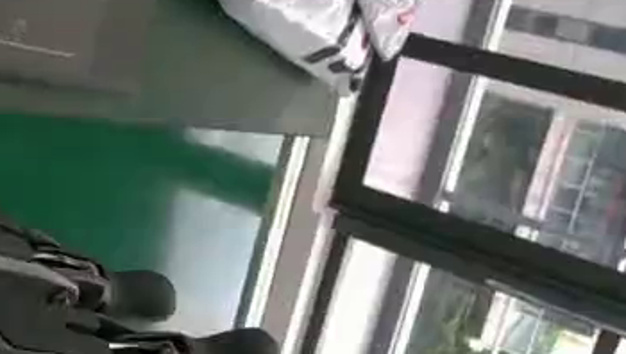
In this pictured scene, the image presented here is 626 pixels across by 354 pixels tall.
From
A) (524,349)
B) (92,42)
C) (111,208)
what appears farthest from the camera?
(524,349)

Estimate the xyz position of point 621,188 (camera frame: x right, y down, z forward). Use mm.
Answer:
(962, 36, 2533)

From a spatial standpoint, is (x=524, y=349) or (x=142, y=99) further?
(x=524, y=349)

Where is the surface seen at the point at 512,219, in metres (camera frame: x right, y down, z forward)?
(0.654, 0.139, 2.648)

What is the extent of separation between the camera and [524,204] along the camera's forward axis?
264.0 cm

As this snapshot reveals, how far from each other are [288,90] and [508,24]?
7.113 feet

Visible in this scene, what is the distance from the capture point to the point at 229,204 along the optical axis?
2.484 feet

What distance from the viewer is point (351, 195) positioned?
2.83m

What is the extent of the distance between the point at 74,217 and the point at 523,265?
2.27m

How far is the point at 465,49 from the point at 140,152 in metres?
2.30

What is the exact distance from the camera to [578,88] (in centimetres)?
260.2

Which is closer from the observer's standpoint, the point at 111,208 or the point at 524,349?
the point at 111,208

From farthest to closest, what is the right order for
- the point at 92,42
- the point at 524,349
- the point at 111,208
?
the point at 524,349
the point at 111,208
the point at 92,42

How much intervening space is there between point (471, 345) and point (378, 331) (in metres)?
0.33

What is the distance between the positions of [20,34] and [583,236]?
7.992 ft

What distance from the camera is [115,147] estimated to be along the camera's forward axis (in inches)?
21.45

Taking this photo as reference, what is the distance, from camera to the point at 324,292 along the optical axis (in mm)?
2837

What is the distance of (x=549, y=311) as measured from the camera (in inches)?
101.50

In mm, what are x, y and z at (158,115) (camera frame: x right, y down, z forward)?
(-106, -42, 517)

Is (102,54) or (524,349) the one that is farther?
(524,349)

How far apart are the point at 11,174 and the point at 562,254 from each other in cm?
234.7

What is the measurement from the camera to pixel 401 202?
109.00 inches

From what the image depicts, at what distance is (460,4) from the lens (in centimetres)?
278.6
